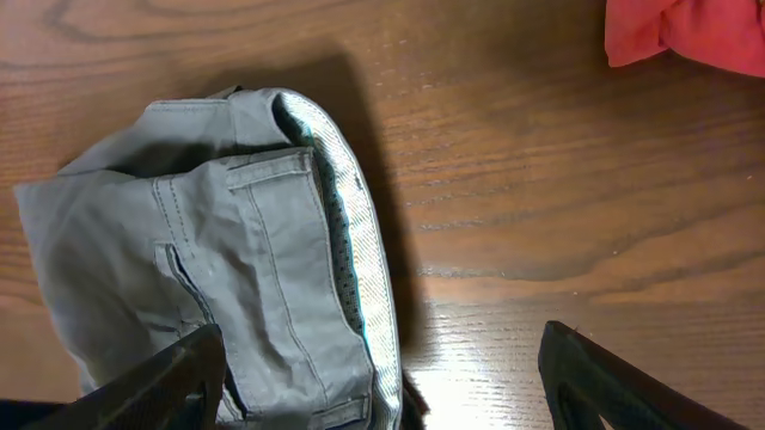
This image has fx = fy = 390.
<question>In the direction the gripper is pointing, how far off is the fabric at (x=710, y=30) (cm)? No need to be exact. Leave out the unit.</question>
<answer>13</answer>
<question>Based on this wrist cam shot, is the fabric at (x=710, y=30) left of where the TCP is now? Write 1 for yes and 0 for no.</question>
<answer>0</answer>
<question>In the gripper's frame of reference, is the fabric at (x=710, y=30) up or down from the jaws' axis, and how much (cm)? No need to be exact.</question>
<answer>7 up</answer>
